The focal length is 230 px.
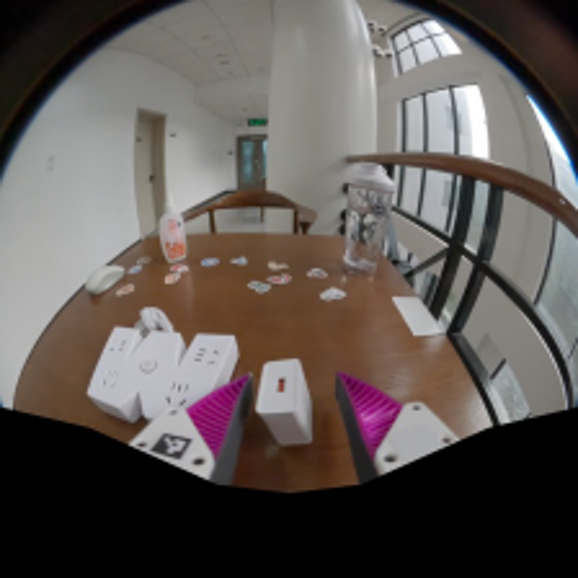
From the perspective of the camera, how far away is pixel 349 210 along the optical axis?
1.250ft

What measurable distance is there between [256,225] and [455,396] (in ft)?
12.414

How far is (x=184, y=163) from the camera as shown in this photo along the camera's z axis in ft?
12.042

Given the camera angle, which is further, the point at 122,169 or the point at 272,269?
the point at 122,169

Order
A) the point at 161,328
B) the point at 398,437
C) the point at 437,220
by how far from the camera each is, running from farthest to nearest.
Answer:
1. the point at 437,220
2. the point at 161,328
3. the point at 398,437

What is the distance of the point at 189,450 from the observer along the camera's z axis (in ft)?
0.210

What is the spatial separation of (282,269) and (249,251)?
0.116 metres

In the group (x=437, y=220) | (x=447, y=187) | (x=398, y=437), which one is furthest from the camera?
(x=437, y=220)

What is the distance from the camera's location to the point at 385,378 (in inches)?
8.40

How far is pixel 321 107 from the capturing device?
3.529 ft

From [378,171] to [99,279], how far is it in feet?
1.809

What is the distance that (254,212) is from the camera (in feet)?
15.029

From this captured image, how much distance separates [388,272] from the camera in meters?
0.433

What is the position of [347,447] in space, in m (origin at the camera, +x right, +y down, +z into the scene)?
(0.048, 0.133, 0.149)

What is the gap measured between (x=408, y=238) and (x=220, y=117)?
20.188 feet

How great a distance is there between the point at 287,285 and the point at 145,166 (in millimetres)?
3704

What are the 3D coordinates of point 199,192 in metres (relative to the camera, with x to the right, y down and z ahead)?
(-2.097, -2.251, 4.663)

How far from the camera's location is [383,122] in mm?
4254

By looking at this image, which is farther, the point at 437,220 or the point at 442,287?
the point at 437,220

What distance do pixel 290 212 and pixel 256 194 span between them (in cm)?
48.3

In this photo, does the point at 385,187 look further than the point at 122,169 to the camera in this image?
No

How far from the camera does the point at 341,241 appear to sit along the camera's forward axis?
0.581 m

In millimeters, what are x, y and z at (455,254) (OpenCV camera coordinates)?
(393, -81, 423)
